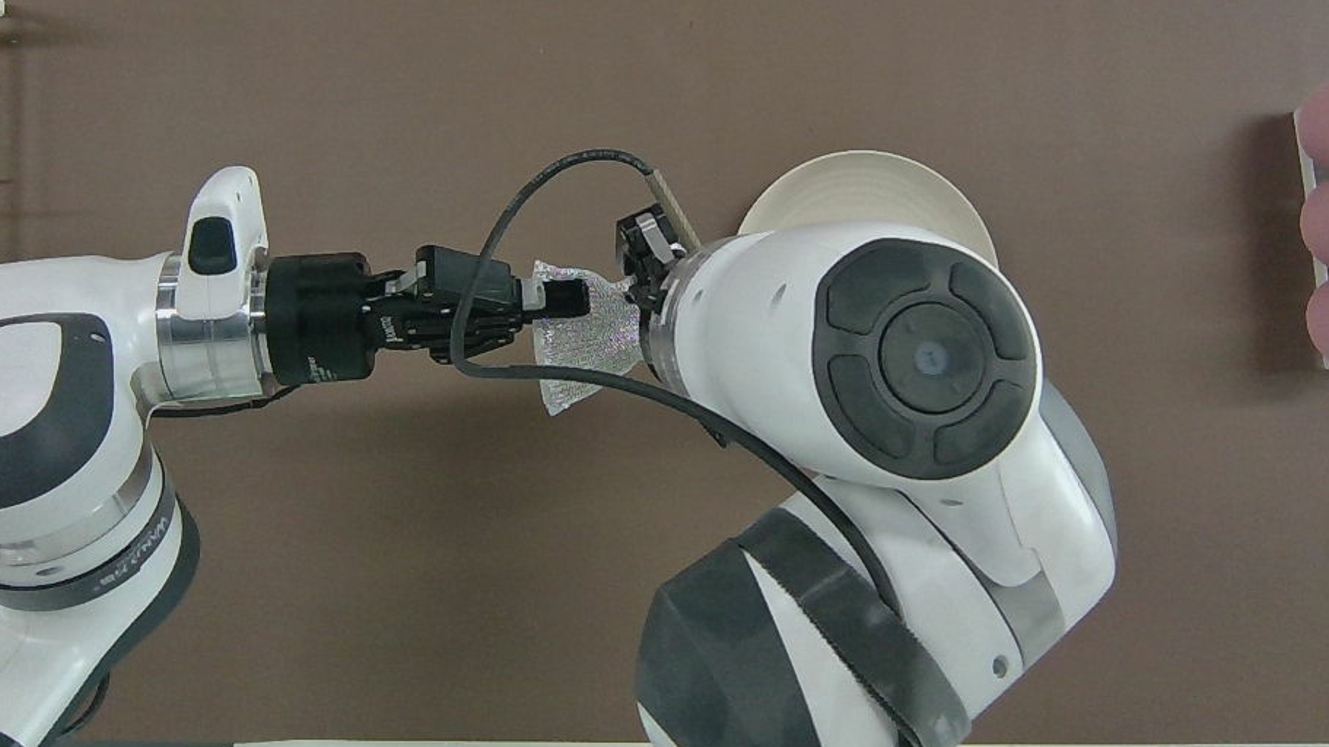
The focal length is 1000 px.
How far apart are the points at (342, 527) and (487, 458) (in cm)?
13.2
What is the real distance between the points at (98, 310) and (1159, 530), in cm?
79.8
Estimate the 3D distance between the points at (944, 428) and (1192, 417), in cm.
67.0
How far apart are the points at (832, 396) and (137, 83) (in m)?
0.808
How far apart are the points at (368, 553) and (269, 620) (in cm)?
9.3
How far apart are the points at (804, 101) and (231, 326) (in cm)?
51.8
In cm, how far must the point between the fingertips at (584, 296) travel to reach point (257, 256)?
18.7
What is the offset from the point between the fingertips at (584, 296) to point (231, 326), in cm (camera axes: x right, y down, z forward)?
-18.1, 1.1, -7.6
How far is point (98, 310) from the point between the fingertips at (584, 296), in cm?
26.0
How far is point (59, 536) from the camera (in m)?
0.472
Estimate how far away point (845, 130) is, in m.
0.871
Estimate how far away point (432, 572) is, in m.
0.825
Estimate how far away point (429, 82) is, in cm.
87.7
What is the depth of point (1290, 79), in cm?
87.6
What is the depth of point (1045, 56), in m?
0.879
